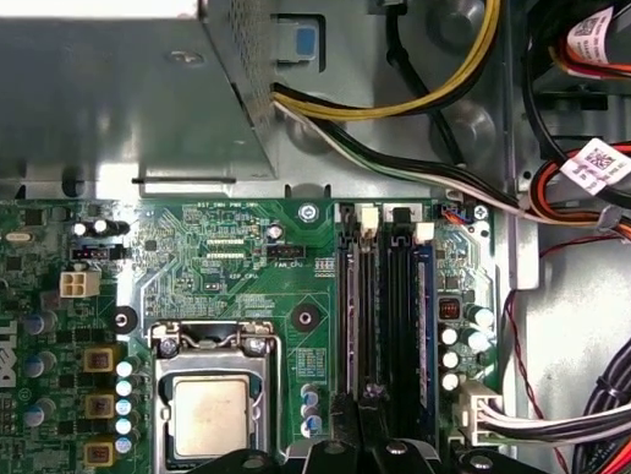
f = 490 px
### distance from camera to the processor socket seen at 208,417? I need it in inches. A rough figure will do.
8

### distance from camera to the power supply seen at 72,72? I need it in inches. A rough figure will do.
3

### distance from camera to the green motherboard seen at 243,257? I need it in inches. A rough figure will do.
8

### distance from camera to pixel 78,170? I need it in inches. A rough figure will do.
7

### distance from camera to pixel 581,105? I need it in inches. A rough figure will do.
8

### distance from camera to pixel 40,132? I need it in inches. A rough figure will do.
5

